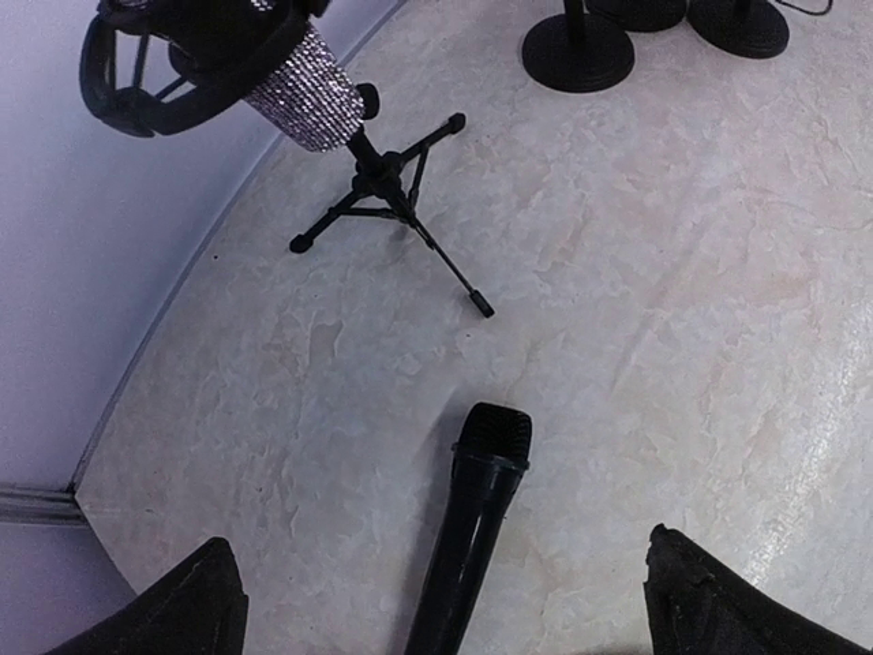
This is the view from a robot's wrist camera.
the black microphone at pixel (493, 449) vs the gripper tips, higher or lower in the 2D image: Higher.
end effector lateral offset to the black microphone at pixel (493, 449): 0.03 meters to the right.
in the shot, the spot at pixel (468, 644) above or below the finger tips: Below.
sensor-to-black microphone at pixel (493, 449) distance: 0.28 meters.
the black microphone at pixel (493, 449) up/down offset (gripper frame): 0.10 meters down.
